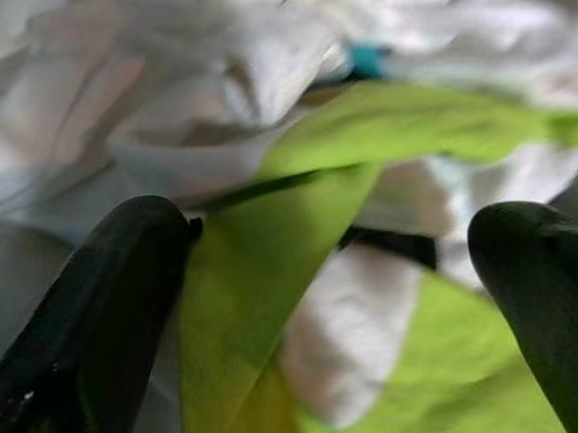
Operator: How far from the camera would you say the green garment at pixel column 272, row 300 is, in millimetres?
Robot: Looks like 89 mm.
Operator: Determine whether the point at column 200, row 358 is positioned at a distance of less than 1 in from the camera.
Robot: No
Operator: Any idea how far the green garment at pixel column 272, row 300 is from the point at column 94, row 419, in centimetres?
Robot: 3.5 cm or so.
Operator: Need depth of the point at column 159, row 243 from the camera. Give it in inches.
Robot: 3.3 in, roughly.
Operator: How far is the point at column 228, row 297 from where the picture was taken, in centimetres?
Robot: 9.2 cm or so.
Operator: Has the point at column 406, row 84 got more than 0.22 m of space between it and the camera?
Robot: No
